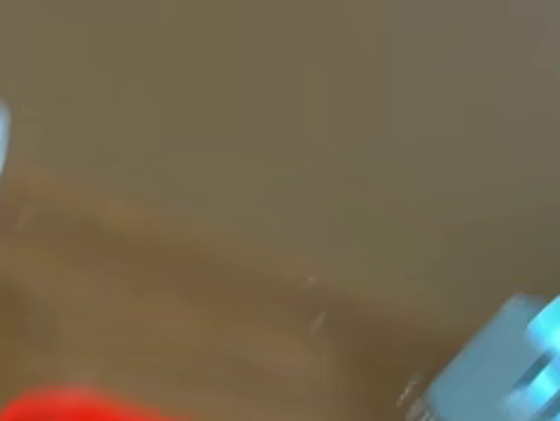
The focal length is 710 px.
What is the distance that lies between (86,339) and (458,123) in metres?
0.40

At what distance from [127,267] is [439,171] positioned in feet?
1.02

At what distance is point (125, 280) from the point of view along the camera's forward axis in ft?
1.67

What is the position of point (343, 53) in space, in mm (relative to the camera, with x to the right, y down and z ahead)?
(49, -129, 610)

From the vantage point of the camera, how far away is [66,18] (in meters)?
0.54

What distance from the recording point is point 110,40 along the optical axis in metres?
0.56

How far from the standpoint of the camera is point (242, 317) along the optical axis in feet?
1.80

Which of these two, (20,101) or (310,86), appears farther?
(310,86)

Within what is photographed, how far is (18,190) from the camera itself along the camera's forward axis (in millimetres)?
543

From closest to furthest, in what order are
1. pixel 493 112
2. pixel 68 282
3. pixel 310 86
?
pixel 68 282
pixel 310 86
pixel 493 112

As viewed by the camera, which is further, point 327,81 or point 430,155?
point 430,155

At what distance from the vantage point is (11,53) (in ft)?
1.78

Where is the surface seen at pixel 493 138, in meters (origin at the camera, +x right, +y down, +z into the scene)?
(0.187, -0.063, 0.678)

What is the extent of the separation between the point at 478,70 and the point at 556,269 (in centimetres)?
24.1

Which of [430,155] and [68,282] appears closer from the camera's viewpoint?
[68,282]

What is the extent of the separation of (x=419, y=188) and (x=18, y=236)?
0.37 m

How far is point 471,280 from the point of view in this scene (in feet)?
2.46

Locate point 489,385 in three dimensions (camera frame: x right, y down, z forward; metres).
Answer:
(0.148, 0.127, 0.534)

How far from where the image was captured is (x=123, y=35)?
560mm

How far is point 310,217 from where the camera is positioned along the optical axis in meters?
0.67

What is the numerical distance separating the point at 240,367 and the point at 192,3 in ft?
0.93

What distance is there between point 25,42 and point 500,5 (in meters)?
0.39

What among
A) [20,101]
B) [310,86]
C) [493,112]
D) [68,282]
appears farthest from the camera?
[493,112]
